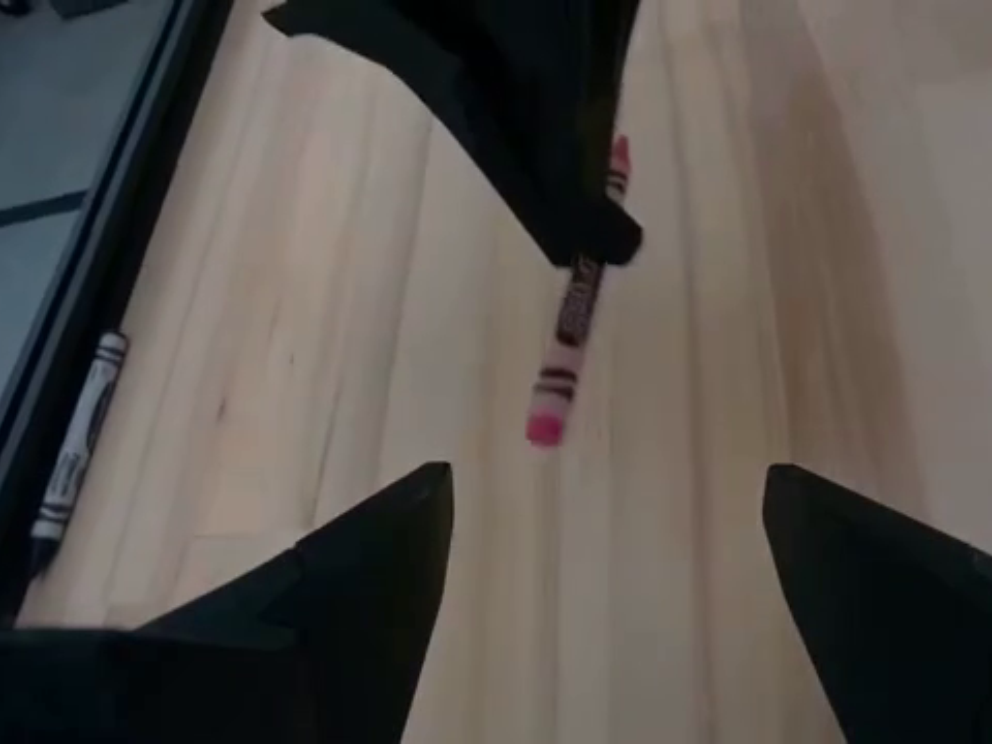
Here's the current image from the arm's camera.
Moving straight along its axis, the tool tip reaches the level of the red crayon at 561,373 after 4 cm.
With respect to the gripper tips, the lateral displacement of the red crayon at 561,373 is 1 cm left.
